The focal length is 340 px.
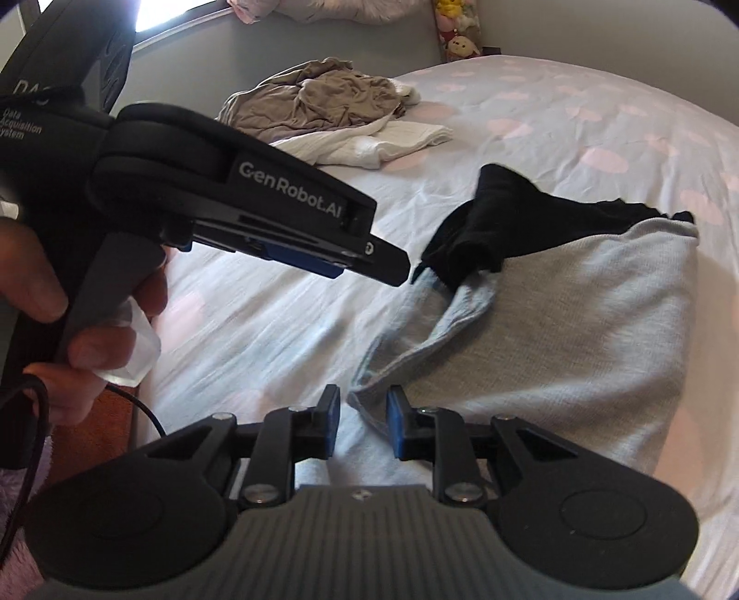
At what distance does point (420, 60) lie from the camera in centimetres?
164.1

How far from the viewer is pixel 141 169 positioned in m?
0.064

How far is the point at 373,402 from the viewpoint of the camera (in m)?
0.152

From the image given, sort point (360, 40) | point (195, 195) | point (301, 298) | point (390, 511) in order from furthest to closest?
point (360, 40), point (301, 298), point (195, 195), point (390, 511)

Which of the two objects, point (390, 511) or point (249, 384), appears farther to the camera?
point (249, 384)

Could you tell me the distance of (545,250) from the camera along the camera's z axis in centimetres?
20.1

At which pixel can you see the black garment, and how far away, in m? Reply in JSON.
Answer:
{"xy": [499, 216], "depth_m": 0.204}

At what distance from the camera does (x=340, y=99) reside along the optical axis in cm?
45.5

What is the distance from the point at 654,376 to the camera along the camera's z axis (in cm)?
12.6

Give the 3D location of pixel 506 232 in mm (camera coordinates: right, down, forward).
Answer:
(89, -48, 199)

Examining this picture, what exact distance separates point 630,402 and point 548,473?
11.9 centimetres

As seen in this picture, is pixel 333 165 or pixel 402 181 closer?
pixel 402 181

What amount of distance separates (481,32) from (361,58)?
2.785ft

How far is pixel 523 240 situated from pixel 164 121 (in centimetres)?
21.1

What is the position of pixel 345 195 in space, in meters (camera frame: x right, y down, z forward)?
(-0.006, -0.034, 0.100)

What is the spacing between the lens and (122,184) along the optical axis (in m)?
0.066

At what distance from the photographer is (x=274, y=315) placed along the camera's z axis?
0.869ft

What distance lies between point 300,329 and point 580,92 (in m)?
0.758
